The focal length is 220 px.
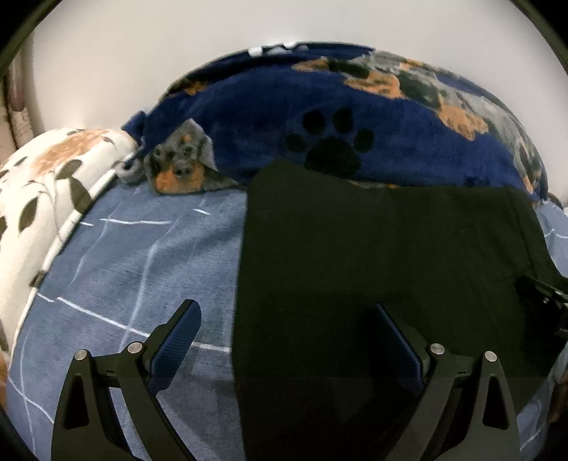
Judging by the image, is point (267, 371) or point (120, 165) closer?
point (267, 371)

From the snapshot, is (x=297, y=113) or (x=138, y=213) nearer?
(x=297, y=113)

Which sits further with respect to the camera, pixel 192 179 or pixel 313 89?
pixel 192 179

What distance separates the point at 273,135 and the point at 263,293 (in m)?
0.139

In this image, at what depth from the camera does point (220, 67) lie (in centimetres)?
22.9

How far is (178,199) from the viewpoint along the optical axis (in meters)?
0.212

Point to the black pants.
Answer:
(373, 270)

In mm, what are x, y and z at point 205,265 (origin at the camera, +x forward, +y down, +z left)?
(147, 18, 56)

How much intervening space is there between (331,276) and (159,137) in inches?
11.18

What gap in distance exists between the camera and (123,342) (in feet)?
0.349

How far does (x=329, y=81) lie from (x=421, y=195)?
138mm

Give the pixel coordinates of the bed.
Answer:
(135, 270)

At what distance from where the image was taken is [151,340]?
70 millimetres

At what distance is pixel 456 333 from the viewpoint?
0.281ft

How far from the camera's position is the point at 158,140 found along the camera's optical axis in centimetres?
23.5

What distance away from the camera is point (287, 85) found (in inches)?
6.78

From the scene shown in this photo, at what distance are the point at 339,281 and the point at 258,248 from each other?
5.0 centimetres

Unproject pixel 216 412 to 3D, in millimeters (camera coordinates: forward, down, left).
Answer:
(85, 93, 36)

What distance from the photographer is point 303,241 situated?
12.6cm
